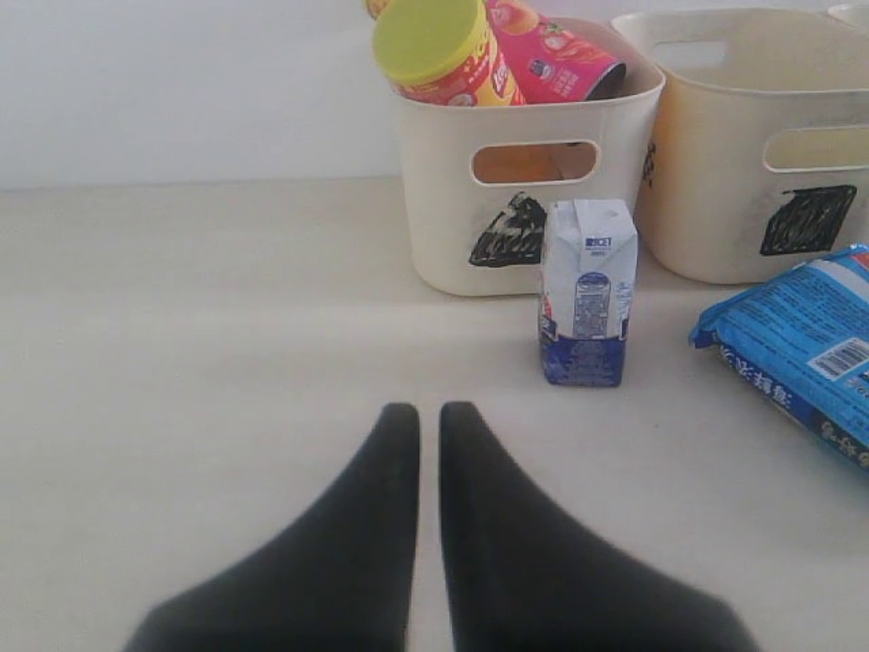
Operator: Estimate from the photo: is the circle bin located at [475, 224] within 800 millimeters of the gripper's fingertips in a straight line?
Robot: Yep.
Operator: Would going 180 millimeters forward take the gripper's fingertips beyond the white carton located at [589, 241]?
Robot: Nope.
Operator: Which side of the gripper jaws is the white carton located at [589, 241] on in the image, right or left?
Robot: right
